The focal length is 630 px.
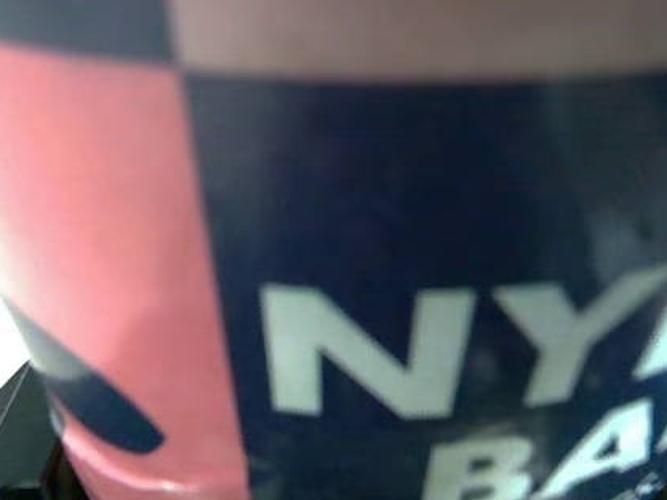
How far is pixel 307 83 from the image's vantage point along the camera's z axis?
0.115 feet

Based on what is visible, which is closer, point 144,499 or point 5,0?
point 5,0

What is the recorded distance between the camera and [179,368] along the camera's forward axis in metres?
0.049

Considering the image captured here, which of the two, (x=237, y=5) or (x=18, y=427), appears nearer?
(x=237, y=5)

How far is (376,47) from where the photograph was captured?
0.034 metres

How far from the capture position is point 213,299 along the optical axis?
44 mm

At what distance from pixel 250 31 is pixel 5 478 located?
1.90 inches

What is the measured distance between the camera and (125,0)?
0.034m

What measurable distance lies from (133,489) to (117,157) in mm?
32

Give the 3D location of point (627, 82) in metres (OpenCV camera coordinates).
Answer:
(0.017, -0.010, 0.036)

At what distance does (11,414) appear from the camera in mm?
64

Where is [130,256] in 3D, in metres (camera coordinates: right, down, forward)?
(-0.014, 0.000, 0.043)

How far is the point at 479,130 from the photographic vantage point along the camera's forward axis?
0.037 m

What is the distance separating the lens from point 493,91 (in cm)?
3.6

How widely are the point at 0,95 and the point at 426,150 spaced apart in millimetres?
27

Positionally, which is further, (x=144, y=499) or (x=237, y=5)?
(x=144, y=499)

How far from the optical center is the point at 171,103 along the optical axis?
0.119ft

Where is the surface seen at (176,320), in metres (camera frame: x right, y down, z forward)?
(-0.012, 0.005, 0.046)
